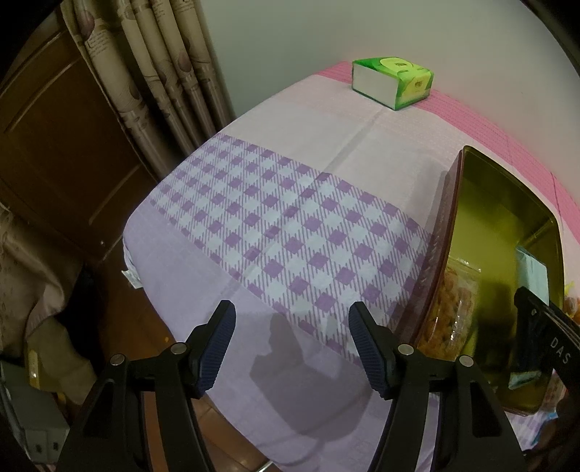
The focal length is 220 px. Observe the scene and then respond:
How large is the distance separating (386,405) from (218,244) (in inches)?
7.77

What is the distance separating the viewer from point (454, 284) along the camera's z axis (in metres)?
0.134

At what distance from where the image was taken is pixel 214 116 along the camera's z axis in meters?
0.781

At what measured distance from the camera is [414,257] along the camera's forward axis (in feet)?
0.560

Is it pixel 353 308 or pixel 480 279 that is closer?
pixel 353 308

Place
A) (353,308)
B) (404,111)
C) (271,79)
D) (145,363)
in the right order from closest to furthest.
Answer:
(145,363) → (353,308) → (404,111) → (271,79)

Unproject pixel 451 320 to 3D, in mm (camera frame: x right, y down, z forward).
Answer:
(117, 55, 125)

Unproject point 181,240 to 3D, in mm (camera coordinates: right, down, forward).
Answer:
(-110, -5, 204)

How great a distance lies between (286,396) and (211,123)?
0.952 metres

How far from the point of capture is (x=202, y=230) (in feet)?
0.677

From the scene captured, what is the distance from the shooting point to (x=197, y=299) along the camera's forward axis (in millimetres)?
176

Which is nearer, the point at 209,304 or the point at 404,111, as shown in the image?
the point at 209,304

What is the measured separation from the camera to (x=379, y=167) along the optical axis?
0.718ft

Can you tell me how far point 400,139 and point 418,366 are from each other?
0.891 feet

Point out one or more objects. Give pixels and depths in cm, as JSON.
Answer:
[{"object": "tablecloth", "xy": [290, 203], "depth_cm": 20.8}]

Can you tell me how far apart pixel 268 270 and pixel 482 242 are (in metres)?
0.218

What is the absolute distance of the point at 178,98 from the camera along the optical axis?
1.971 feet

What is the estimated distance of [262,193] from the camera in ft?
0.713
